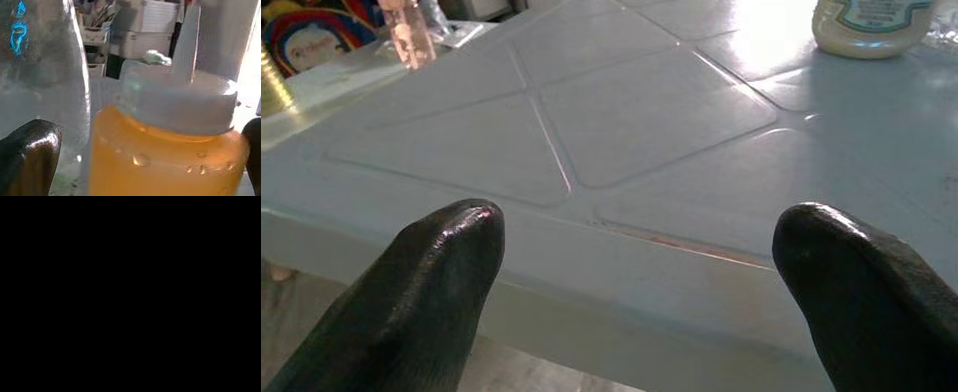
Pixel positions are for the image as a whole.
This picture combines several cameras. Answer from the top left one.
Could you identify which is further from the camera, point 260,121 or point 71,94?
point 71,94

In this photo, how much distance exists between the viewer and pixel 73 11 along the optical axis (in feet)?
0.464

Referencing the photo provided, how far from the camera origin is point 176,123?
7.5 cm

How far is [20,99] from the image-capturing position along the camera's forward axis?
0.438ft

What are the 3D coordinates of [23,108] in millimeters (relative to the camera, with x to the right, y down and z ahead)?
(-50, 5, 133)

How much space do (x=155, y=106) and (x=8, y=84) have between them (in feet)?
0.291

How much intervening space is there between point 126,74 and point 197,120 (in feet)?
0.072

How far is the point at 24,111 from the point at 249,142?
0.098 meters

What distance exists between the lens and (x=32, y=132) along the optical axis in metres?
0.099

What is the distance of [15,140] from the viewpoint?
83mm

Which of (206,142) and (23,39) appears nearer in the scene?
(206,142)

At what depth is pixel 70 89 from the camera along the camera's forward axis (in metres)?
0.136

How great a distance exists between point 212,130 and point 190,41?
24mm

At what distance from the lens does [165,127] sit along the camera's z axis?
7.6 cm

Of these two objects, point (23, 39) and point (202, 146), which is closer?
point (202, 146)

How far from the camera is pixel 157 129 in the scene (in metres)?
0.077

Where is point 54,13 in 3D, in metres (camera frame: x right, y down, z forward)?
(-0.035, -0.038, 0.133)

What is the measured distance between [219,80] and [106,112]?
0.034 meters

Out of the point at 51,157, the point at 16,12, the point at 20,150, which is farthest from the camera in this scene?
the point at 16,12

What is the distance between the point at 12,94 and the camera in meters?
0.135

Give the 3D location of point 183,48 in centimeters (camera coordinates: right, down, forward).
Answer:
(1.4, -1.3, 7.7)

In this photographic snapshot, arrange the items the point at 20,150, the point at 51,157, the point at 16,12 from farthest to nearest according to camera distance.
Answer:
the point at 16,12
the point at 51,157
the point at 20,150
